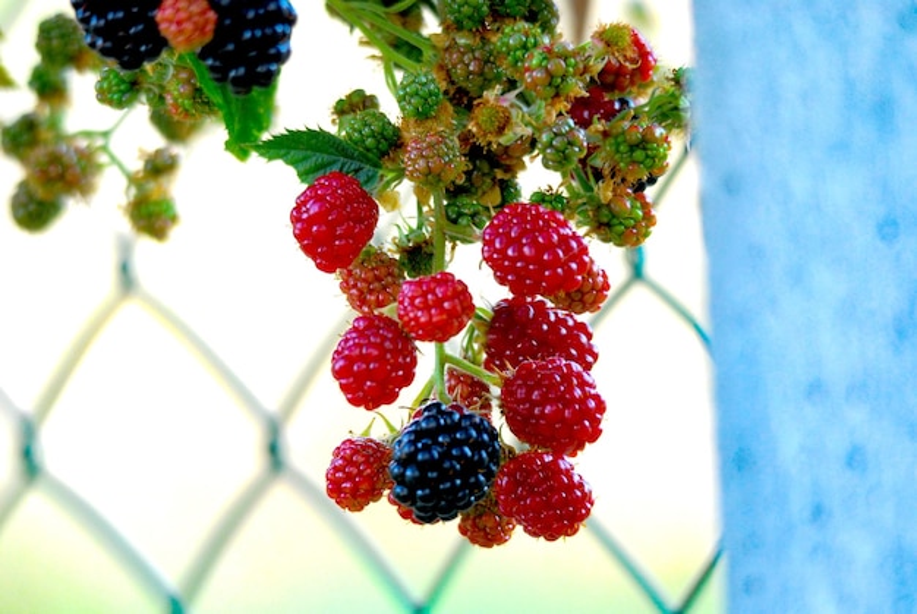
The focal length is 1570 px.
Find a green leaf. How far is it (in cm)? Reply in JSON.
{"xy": [321, 156], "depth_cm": 30.2}
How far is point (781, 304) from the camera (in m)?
0.26
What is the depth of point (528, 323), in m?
0.29
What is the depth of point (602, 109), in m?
0.30
